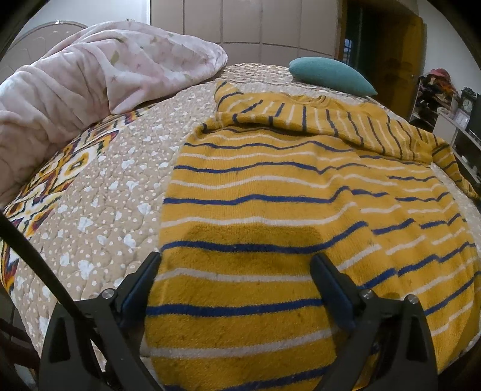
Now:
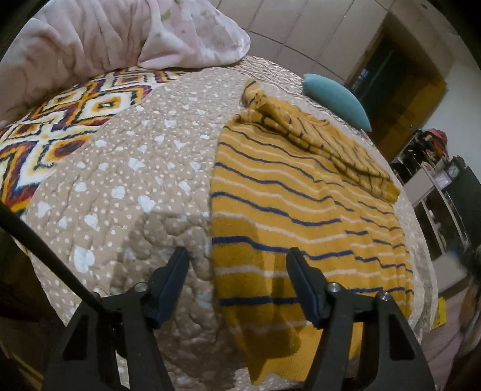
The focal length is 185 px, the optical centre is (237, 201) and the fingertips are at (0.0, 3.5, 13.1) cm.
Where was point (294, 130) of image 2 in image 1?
[277, 116]
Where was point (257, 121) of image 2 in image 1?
[230, 123]
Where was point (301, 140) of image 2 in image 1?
[290, 125]
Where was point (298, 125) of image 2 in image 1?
[284, 109]
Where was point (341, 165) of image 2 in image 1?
[354, 139]
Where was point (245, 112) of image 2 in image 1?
[212, 119]
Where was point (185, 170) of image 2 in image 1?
[132, 217]
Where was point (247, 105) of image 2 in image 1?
[217, 110]
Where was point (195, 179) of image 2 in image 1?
[142, 227]
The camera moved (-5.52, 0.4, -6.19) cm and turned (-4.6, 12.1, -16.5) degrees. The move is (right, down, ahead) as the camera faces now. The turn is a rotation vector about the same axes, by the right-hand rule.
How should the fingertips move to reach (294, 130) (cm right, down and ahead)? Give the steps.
Same point in image 1: (277, 116)
Lens distortion: small
With the camera's turn undone = (277, 116) rotated by (4.6, -12.1, 16.5) degrees = (263, 111)
Shift in x = 263 − 294 = -31 px
Pixels from centre = 263 − 237 = 26 px
Depth = (focal length × move right − pixels from centre × move ahead) / shift = (185 × (-5.52) − 26 × (-6.19)) / (-31) = (-1021.2 − (-160.94)) / (-31) = -860.26 / (-31) = 27.8 cm
Right of the camera ≈ 9.3 cm
Down from the camera ≈ -11.6 cm
Offset = (right, down, depth) − fingertips = (9.3, -11.6, 27.8) − (0.0, 3.5, 13.1) = (9.3, -15.1, 14.7) cm
Would closing now pinch that exact spot? no
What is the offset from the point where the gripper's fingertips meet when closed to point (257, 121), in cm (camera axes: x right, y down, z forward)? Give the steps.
Same point in image 1: (230, 123)
Lens distortion: small
With the camera's turn undone = (230, 123) rotated by (4.6, -12.1, 16.5) degrees = (216, 99)
Shift in x = 216 − 257 = -41 px
Pixels from centre = 216 − 237 = -21 px
Depth = (focal length × move right − pixels from centre × move ahead) / shift = (185 × (-5.52) − (-21) × (-6.19)) / (-41) = (-1021.2 − 129.99) / (-41) = -1151.19 / (-41) = 28.1 cm
Right of the camera ≈ 3.2 cm
Down from the camera ≈ -13.0 cm
Offset = (right, down, depth) − fingertips = (3.2, -13.0, 28.1) − (0.0, 3.5, 13.1) = (3.2, -16.5, 15.0) cm
Would closing now pinch that exact spot? no
